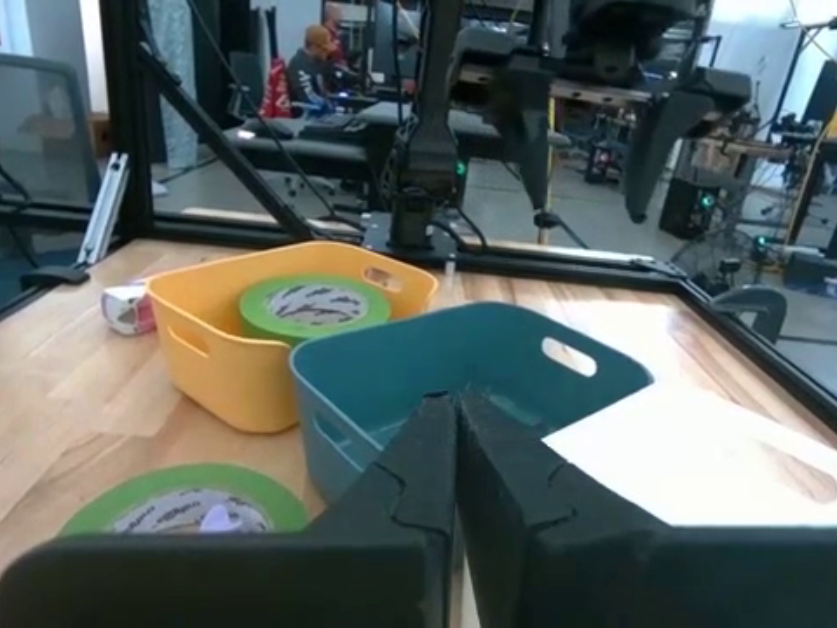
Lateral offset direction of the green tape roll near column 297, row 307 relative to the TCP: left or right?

left

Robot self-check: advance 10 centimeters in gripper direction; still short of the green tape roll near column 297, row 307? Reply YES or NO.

YES

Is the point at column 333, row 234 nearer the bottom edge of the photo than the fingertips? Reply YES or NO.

NO

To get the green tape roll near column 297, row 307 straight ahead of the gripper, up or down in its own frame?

down

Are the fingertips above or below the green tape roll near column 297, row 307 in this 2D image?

below

